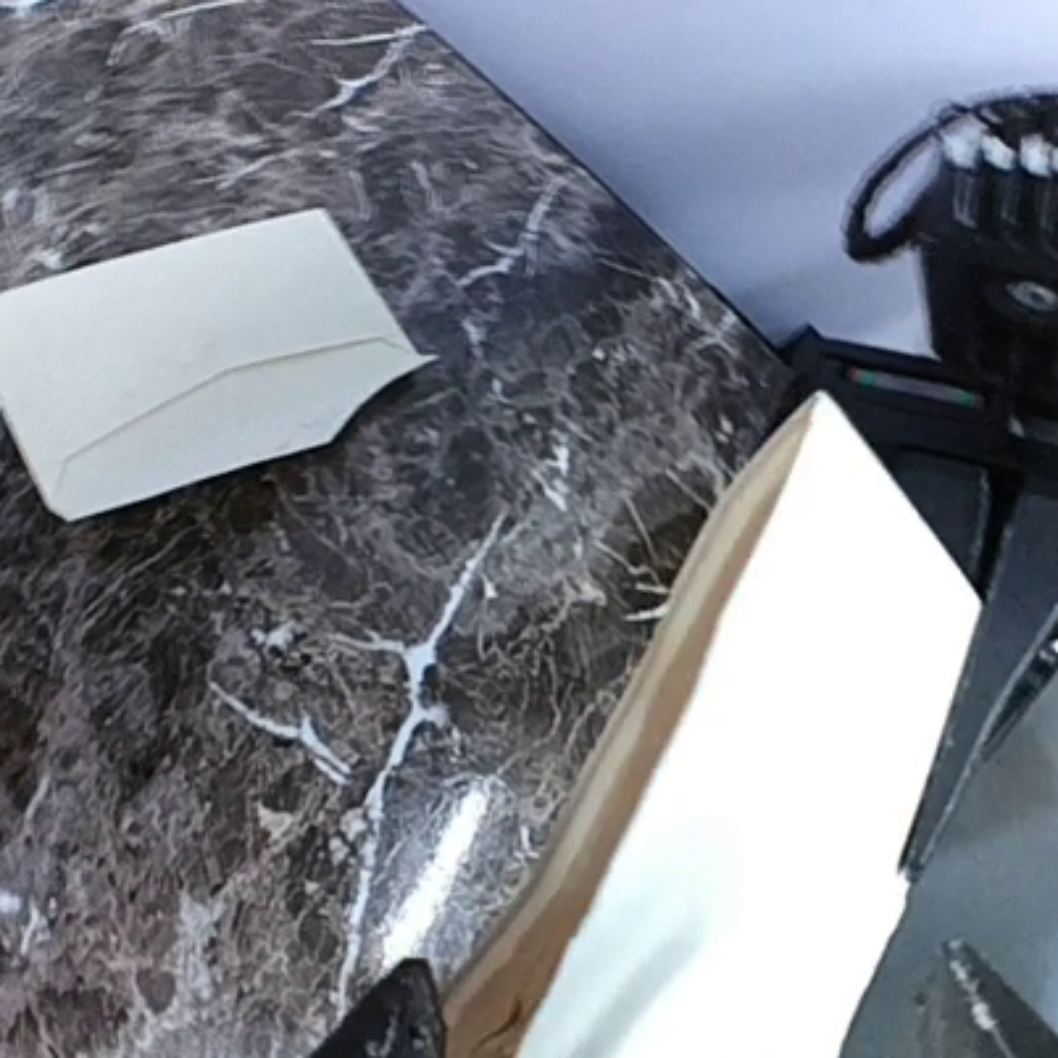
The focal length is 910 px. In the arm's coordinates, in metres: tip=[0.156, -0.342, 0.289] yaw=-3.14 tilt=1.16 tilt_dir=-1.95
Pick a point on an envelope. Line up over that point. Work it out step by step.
Envelope: pixel (151, 372)
Going straight down, the gripper lands at: (672, 999)
Error right in the image: about -0.084 m
Error up in the image: about 0.257 m
Image right, in the arm's axes = (cos(yaw), sin(yaw)) = (cos(-3.14), sin(-3.14)) = (-1.000, -0.002)
Image up, in the arm's axes = (-sin(yaw), cos(yaw)) = (0.002, -1.000)
Move = error right * image right + error up * image up = -0.084 * (-1.000, -0.002) + 0.257 * (0.002, -1.000) = (0.085, -0.257) m
New position = tip + move = (0.156, -0.342) + (0.085, -0.257) = (0.241, -0.599) m
Distance to move = sqrt(0.085^2 + (-0.257)^2) = 0.271 m
Lined up before moving (within 0.02 m)? 0.271 >= 0.02, so no
